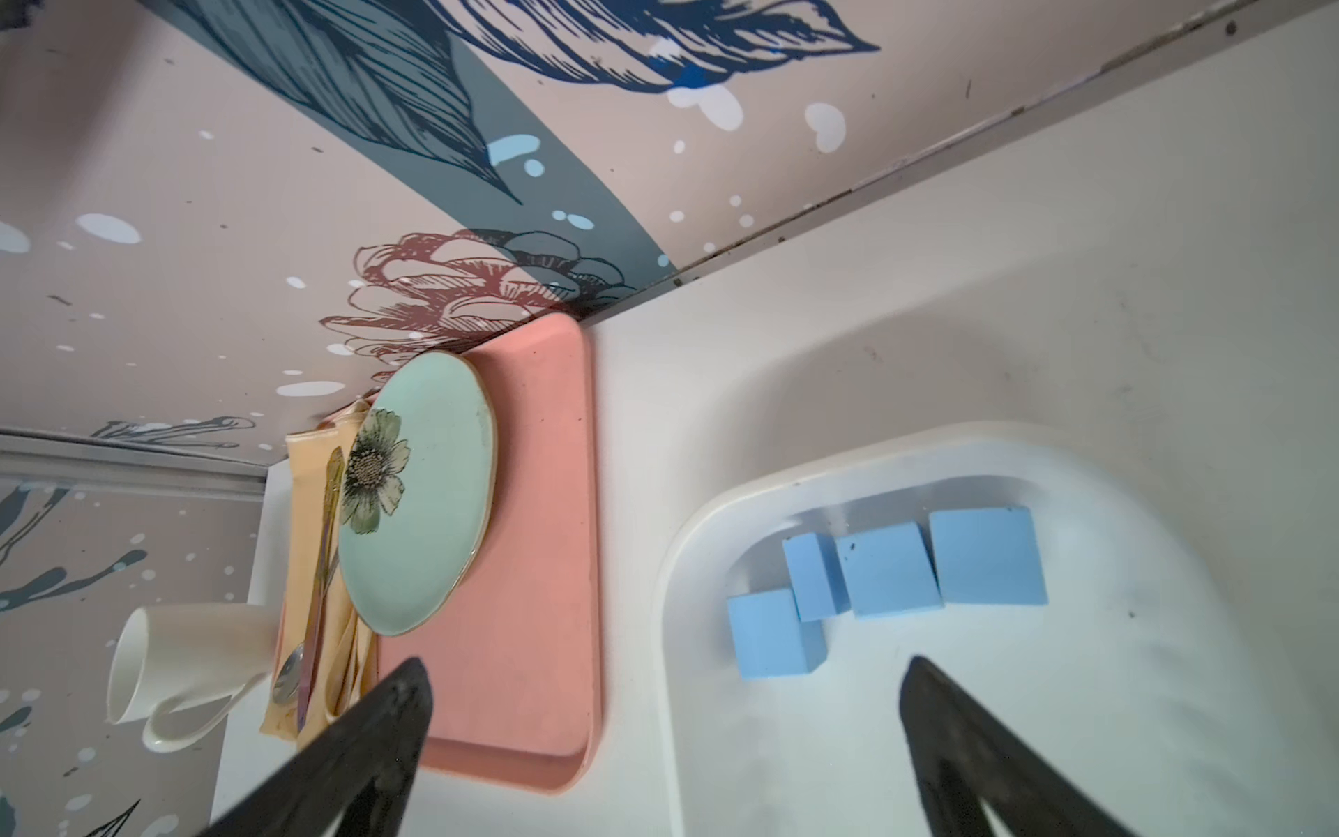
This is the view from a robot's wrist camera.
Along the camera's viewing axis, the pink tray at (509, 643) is 302 millimeters out.
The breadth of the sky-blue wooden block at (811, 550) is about 20 millimeters.
